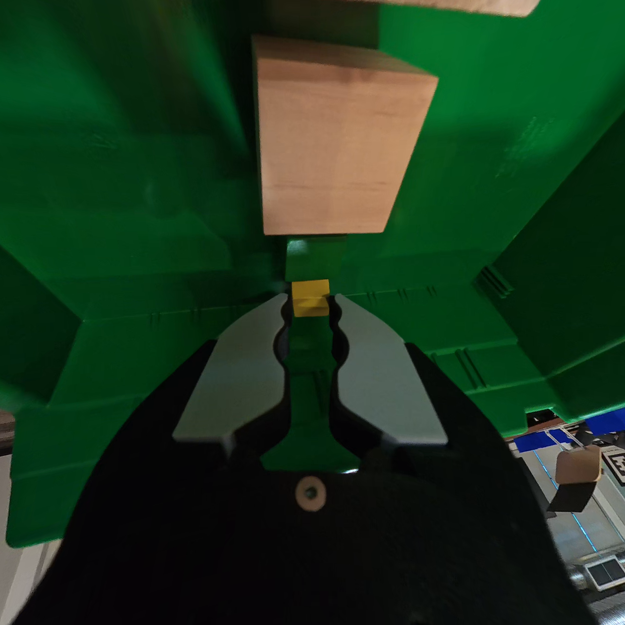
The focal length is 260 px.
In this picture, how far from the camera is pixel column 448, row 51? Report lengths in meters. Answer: Pixel column 448, row 51 sits about 0.086 meters away.
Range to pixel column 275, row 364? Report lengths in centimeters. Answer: Estimated at 8.5 centimeters.
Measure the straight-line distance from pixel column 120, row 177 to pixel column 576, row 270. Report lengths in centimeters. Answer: My estimate is 21.5 centimeters.
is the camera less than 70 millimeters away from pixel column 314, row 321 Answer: no
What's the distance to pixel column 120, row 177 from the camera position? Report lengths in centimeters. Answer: Maybe 9.6 centimeters.
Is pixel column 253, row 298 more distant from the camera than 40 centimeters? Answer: no
